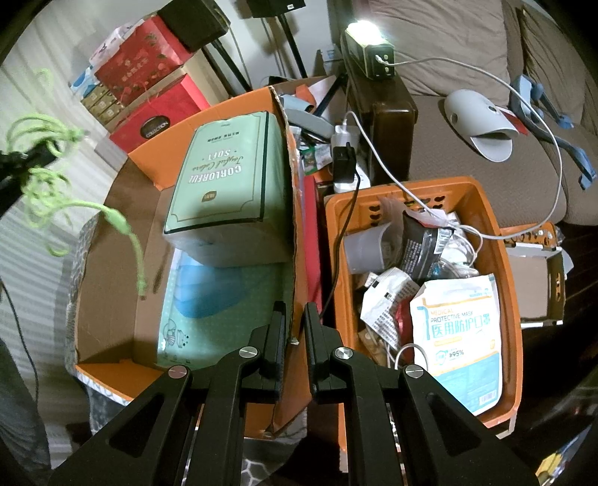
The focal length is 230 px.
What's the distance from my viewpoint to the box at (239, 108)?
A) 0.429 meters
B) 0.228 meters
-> B
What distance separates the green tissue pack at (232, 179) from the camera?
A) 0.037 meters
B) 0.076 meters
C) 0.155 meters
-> C
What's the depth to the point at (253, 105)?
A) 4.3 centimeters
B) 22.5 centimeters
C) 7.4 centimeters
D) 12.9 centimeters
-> B
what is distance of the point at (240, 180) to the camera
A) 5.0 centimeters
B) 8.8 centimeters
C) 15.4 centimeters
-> C
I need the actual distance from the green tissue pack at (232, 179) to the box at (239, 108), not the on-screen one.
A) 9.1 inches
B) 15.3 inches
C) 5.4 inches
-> C
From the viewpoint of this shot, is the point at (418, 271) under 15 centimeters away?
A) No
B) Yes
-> A
